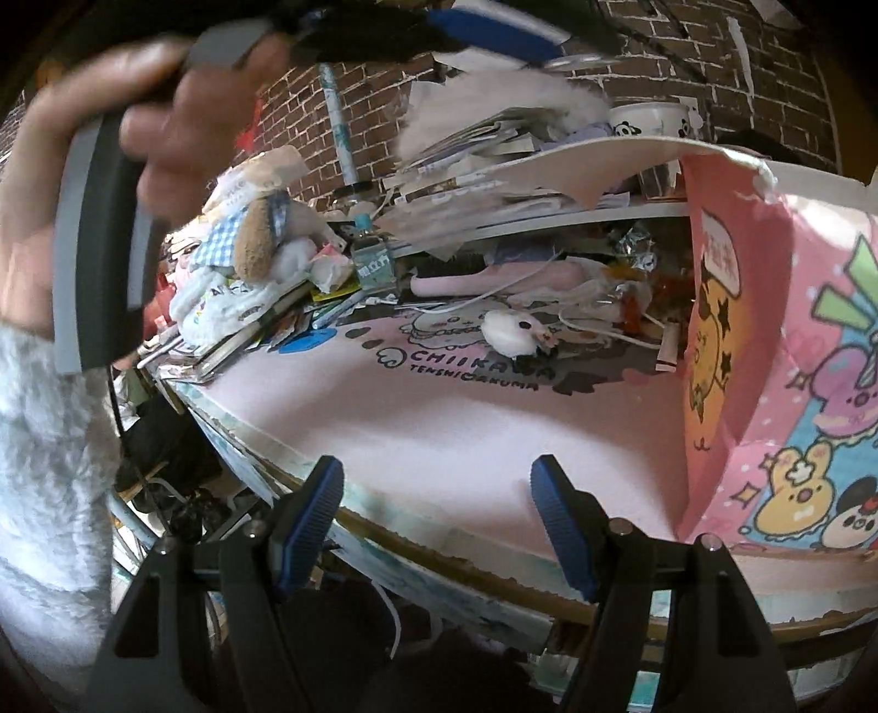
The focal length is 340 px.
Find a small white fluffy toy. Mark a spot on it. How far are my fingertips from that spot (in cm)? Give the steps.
Where the fingertips would meet: pixel (441, 464), depth ≈ 12.9 cm
Small white fluffy toy: pixel (513, 332), depth ≈ 22.5 cm
Forward = object depth - fingertip depth = 22.5 - 12.9 = 9.6 cm
Right of the fingertips ≈ 5.0 cm
Down from the fingertips ≈ -6.3 cm
Straight-line distance = sqrt(forward^2 + right^2 + down^2) = sqrt(9.6^2 + 5.0^2 + (-6.3)^2) = 12.5 cm
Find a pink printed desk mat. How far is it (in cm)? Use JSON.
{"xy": [439, 434], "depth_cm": 19.8}
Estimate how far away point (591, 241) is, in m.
0.373
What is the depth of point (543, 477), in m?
0.109
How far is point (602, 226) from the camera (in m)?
0.369
